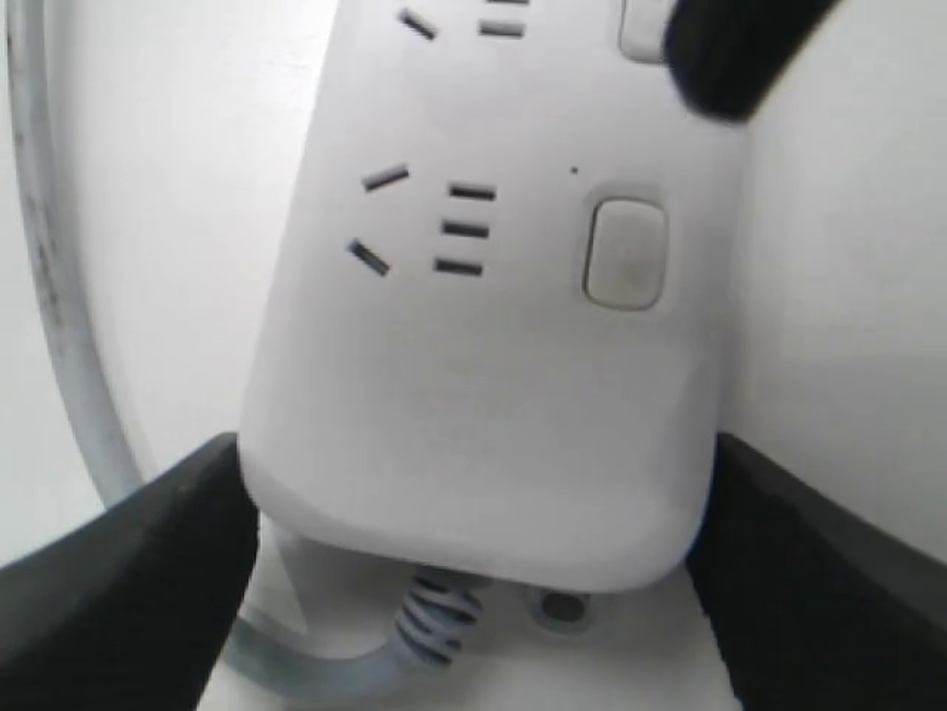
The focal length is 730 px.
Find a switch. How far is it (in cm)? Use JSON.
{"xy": [626, 267], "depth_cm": 10.7}
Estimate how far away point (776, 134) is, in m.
0.145
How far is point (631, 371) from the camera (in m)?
0.104
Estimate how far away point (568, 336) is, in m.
0.105
